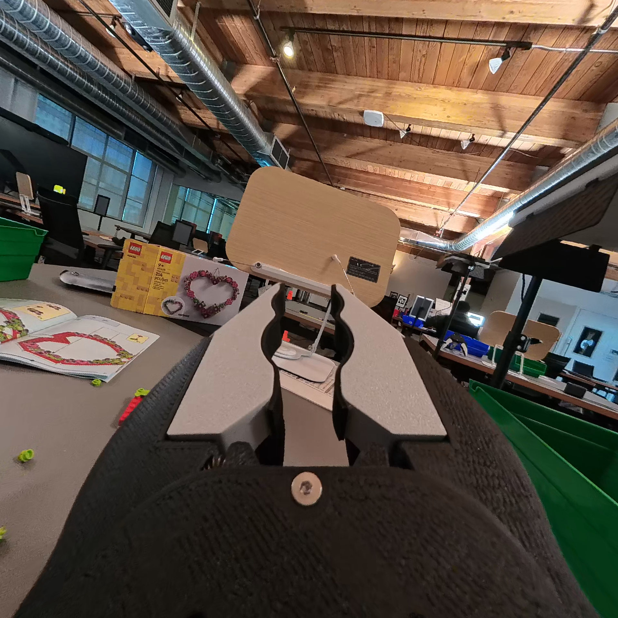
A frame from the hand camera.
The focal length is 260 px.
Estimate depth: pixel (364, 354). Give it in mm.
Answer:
87
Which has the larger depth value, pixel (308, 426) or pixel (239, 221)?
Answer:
pixel (239, 221)
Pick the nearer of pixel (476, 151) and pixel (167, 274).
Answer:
pixel (167, 274)
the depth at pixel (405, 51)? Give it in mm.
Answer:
2683
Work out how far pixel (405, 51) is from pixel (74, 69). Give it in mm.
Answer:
4965
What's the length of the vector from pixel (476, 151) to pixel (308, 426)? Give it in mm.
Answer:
4909
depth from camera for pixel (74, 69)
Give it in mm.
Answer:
4041
